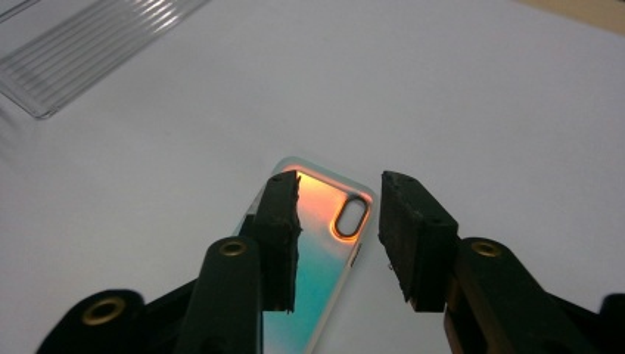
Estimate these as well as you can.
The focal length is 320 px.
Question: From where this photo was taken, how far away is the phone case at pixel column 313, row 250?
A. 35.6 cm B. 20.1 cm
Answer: B

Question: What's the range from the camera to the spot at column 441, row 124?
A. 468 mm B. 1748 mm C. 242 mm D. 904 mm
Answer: C

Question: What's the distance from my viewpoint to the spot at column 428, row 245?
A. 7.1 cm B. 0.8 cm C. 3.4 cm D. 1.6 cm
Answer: A

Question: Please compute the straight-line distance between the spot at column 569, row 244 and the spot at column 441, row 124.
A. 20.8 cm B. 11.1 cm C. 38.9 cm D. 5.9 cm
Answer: B

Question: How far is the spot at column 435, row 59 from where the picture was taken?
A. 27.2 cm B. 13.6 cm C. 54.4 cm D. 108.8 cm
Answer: A

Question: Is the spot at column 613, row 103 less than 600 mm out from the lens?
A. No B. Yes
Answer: B

